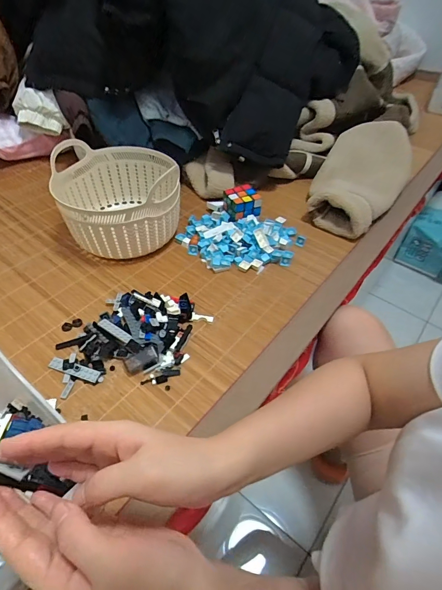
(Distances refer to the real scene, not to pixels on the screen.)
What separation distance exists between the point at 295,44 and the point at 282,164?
30.8 centimetres

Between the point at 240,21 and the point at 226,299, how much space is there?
62.6 centimetres

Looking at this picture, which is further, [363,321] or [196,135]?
[196,135]

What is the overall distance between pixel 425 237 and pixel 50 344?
1.30 metres

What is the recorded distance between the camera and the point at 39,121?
0.82m

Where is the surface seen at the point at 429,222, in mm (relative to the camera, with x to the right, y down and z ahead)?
(767, -268, 1283)

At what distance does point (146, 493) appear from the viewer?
0.739ft

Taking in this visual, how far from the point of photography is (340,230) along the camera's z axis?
72.7 centimetres

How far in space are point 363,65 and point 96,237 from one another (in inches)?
35.76

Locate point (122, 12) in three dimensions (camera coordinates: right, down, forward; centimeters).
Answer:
(-17.6, -50.3, 62.1)

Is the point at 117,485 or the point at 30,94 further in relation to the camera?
the point at 30,94

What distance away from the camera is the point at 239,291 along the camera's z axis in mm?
611

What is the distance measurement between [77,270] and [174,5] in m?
0.51

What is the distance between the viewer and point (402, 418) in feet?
1.13

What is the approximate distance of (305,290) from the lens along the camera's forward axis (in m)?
0.62

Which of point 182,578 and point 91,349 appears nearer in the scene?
point 182,578

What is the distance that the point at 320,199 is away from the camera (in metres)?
0.71

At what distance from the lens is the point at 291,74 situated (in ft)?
3.07

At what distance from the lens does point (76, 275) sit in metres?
0.63

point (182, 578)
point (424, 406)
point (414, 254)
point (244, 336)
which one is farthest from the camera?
point (414, 254)

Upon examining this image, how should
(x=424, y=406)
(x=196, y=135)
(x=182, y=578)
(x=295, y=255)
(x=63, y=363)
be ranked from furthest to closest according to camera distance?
(x=196, y=135)
(x=295, y=255)
(x=63, y=363)
(x=424, y=406)
(x=182, y=578)

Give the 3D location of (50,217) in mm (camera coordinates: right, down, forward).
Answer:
(-363, -164, 741)

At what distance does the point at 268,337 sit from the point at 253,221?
0.27m
